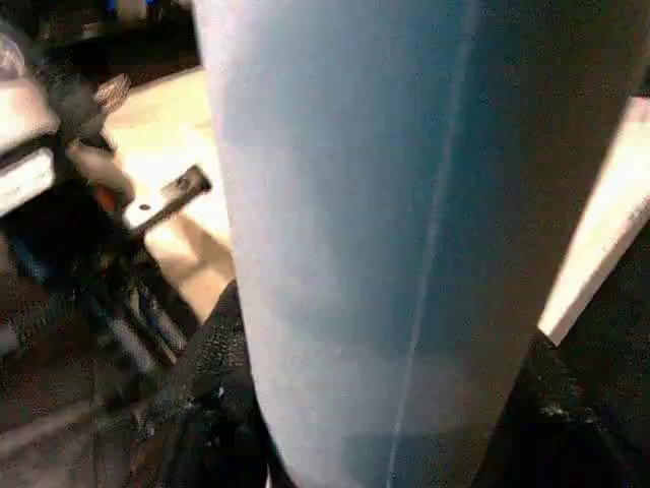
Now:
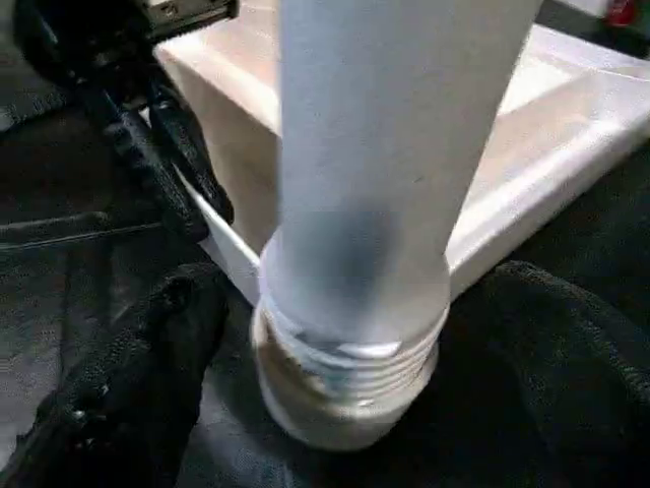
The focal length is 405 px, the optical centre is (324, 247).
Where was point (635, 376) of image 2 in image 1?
on the gripper
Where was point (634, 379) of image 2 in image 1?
on the gripper
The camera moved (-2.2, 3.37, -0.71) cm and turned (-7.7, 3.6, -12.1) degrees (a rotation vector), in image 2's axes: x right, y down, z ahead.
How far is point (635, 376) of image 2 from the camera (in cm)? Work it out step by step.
Same point in image 1: it moves with the camera, so can't triangulate
Depth by eye ≈ 6.1 cm
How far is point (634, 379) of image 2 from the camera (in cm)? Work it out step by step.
Same point in image 1: it moves with the camera, so can't triangulate
Depth by eye ≈ 6.1 cm
